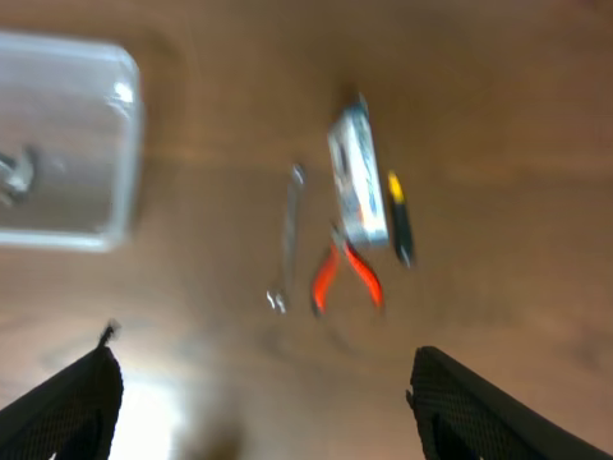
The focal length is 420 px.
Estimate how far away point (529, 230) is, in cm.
50.5
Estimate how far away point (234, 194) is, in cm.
47.8
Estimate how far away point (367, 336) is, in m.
0.477
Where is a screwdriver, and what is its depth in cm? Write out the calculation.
Position in the image: (401, 228)
Edges: (393, 171), (406, 266)
Apparent span = √((406 - 393)² + (266 - 171)²) = 96 px
Physical span ≈ 11.4 cm
Distance = focal length · physical span / apparent span = 420 · 11.4 / 96 = 49.9 cm
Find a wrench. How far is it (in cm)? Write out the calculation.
Position in the image: (276, 294)
Edges: (275, 308), (302, 169)
Apparent span = √((302 - 275)² + (308 - 169)²) = 142 px
Physical span ≈ 16.4 cm
Distance = focal length · physical span / apparent span = 420 · 16.4 / 142 = 48.5 cm
